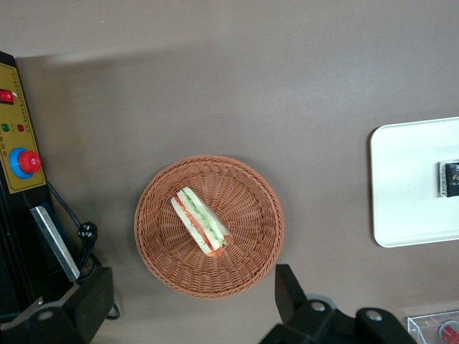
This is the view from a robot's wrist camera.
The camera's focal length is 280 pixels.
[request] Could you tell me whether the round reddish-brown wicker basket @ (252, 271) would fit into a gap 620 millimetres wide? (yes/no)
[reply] yes
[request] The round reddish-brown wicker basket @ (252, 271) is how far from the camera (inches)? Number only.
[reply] 22.4
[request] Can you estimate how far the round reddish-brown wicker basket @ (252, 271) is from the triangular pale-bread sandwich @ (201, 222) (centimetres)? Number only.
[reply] 16.4
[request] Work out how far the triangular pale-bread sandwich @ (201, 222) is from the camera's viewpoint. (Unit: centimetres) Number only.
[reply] 50.0
